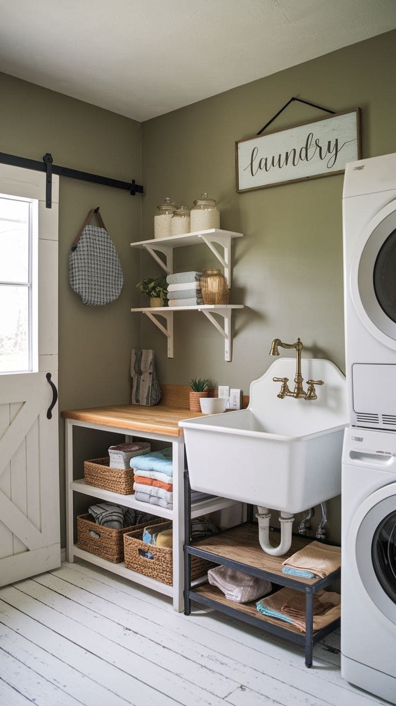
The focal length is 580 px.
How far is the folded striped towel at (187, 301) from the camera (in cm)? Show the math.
Edges: (168, 304), (202, 300)
Actual span ≈ 17.5 cm
Apparent span = √((202 − 168)² + (304 − 300)²) = 34 px
Depth = focal length × actual span / apparent span = 580 × 17.5 / 34 = 298.5 cm
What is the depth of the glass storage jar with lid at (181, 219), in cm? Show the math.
Edges: (181, 206), (181, 235)
Actual span ≈ 15.2 cm
Apparent span = 235 − 206 = 29 px
Depth = focal length × actual span / apparent span = 580 × 15.2 / 29 = 304.0 cm
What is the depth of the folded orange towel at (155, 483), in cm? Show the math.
Edges: (133, 478), (172, 487)
Actual span ≈ 18.7 cm
Apparent span = √((172 − 133)² + (487 − 478)²) = 40 px
Depth = focal length × actual span / apparent span = 580 × 18.7 / 40 = 271.1 cm
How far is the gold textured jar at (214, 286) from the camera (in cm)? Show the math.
Edges: (214, 268), (214, 305)
Actual span ≈ 18.0 cm
Apparent span = 305 − 268 = 37 px
Depth = focal length × actual span / apparent span = 580 × 18.0 / 37 = 282.2 cm
